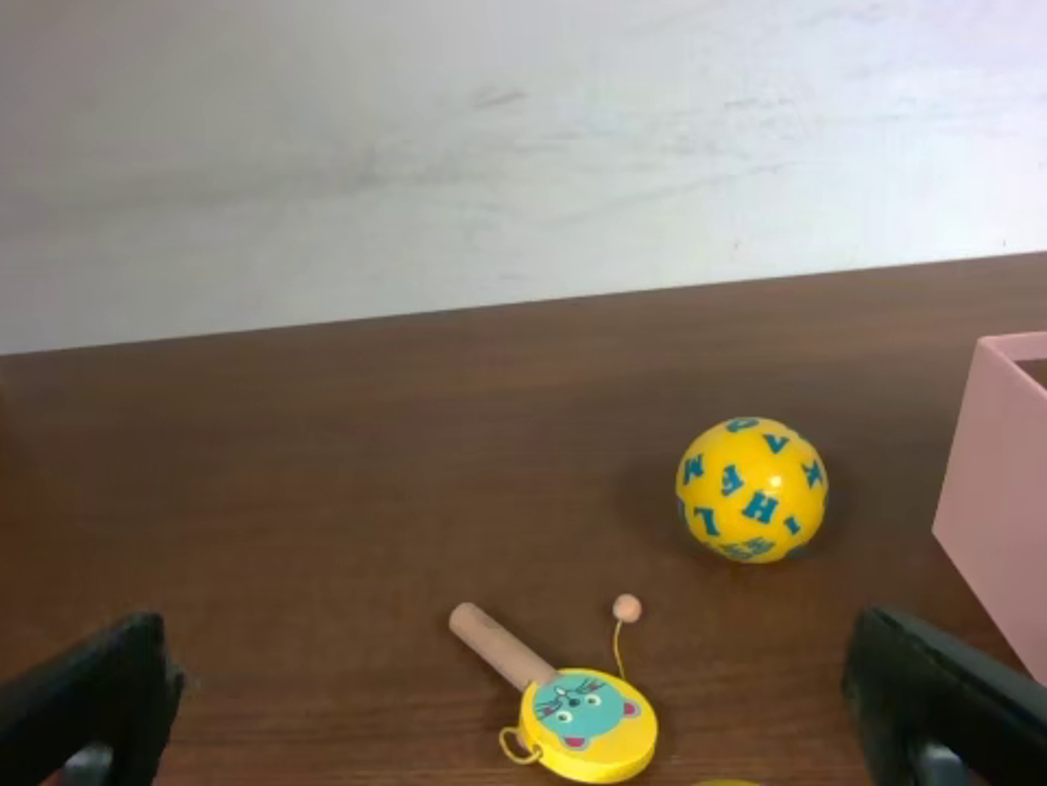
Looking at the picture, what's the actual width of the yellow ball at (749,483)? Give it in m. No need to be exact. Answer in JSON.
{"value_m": 0.07}
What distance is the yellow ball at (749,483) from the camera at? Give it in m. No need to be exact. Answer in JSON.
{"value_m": 0.31}
